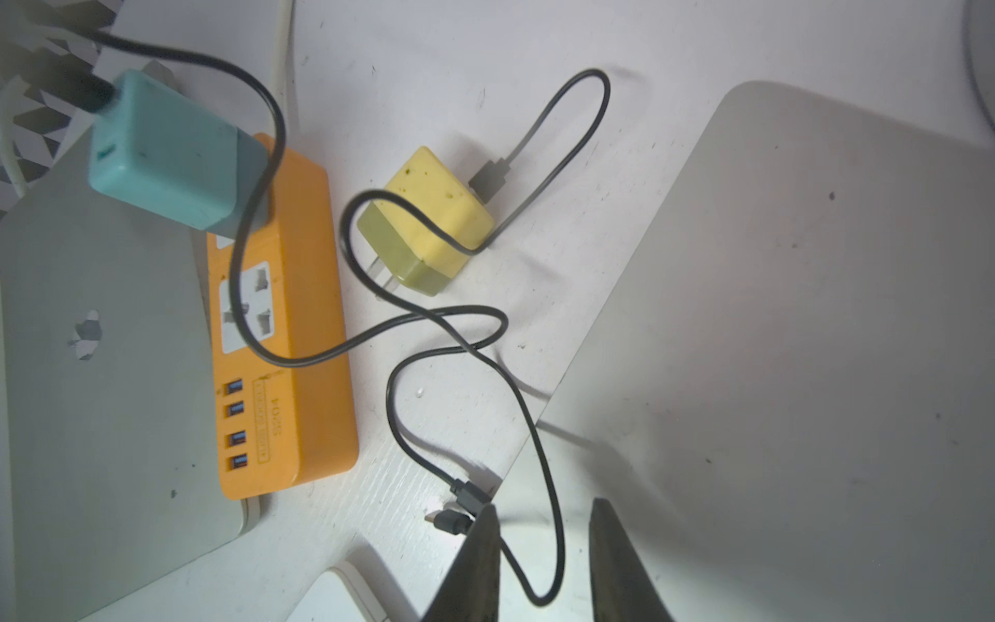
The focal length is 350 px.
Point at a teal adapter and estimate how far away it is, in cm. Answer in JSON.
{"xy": [174, 160], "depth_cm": 13.0}
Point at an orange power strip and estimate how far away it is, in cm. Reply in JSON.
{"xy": [288, 441], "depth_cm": 14.4}
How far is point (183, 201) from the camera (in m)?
0.136
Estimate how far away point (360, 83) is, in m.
0.199
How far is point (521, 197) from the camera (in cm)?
15.6
